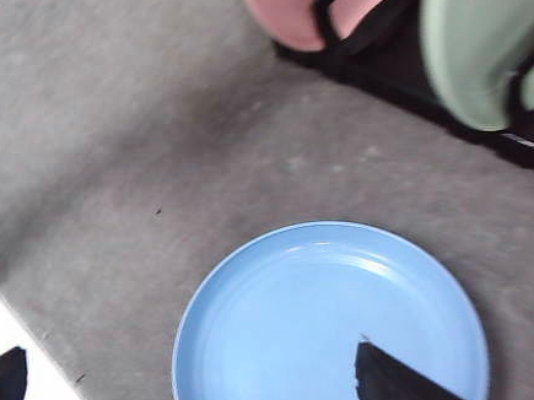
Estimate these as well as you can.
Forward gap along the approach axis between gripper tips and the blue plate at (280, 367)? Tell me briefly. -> Around 218 millimeters forward.
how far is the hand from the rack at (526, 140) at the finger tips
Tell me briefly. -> 366 millimeters away.
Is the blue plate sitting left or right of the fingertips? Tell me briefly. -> It's right for the blue plate.
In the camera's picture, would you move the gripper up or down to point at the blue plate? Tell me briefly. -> Down, as the camera sees it.
